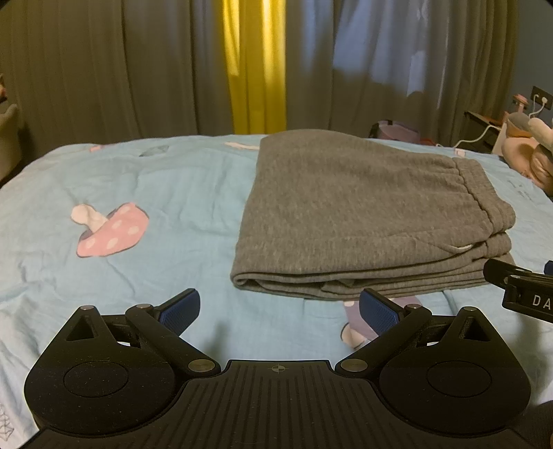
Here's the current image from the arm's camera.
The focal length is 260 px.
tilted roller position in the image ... Not in the image
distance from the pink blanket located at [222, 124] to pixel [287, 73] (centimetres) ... Pink blanket not found
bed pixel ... [138, 214]
